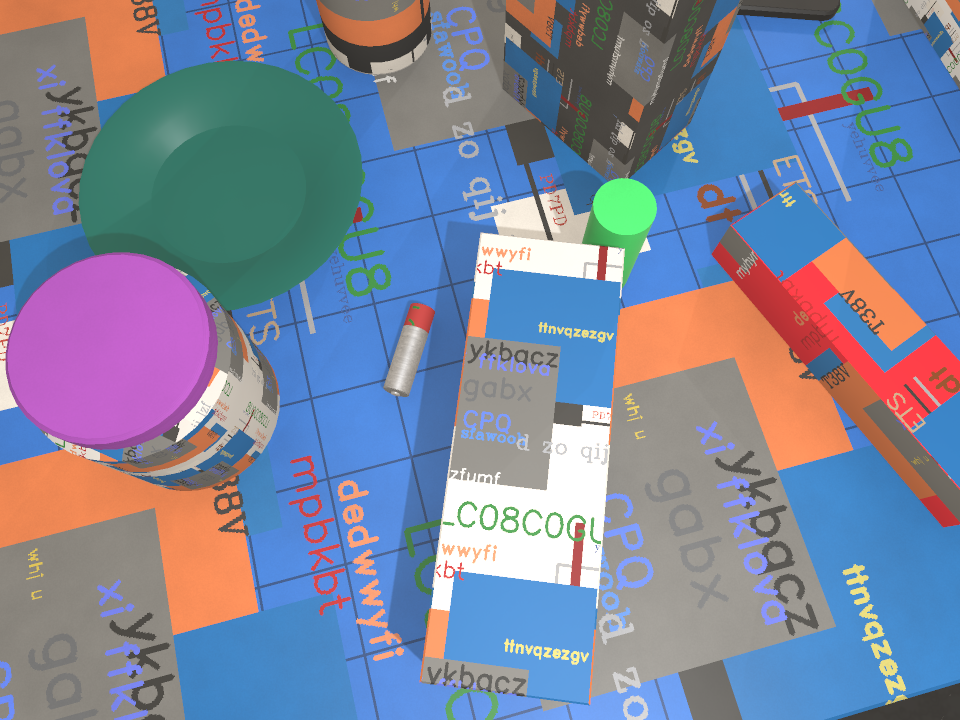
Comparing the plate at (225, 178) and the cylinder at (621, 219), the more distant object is the plate.
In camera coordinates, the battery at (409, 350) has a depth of four hundred twenty-five millimetres.
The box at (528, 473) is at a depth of three hundred forty-six millimetres.
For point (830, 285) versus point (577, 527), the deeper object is point (830, 285).
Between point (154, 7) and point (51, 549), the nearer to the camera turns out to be point (51, 549).
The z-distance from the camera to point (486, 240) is three hundred seventy-nine millimetres.
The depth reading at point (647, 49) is three hundred fifty-nine millimetres.
